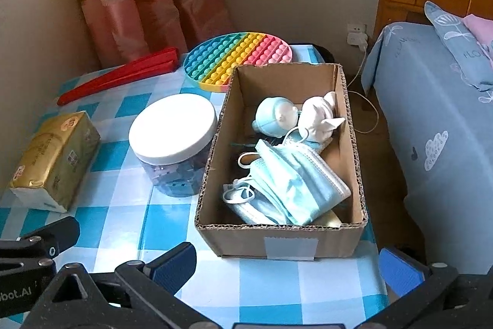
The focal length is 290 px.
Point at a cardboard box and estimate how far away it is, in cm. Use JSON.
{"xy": [297, 83], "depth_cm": 36.1}
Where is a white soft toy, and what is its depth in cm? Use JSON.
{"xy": [316, 119], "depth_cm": 30.2}
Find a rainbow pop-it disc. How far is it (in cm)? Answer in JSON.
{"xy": [210, 64], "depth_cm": 45.8}
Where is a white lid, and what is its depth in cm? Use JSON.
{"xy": [176, 126], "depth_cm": 27.5}
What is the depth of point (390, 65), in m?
0.90
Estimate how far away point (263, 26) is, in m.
1.09
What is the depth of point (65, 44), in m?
0.46
